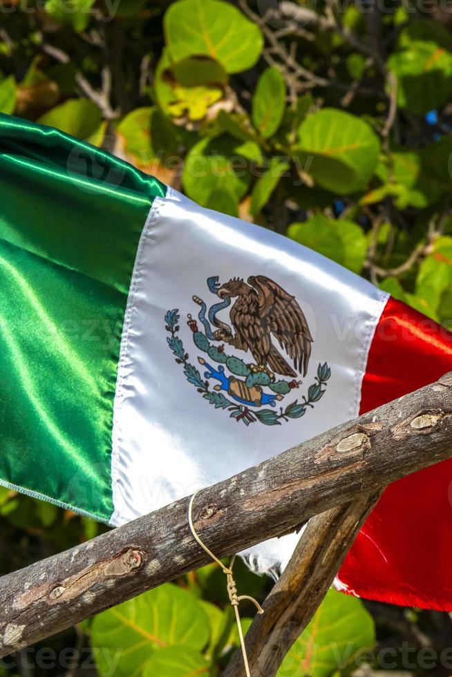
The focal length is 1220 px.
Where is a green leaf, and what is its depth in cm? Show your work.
Pixel: (339, 150)
Opposite edges: (312, 115), (364, 186)
Size in pixels = sqrt((364 - 312)**2 + (186 - 115)**2) = 88 px
Actual size ~ 12.5 cm
Depth = focal length * actual size / size in pixels = 1220 * 12.5 / 88 = 173.3 cm
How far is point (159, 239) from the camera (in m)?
1.354
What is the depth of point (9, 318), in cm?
135.3
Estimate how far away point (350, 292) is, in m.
1.310
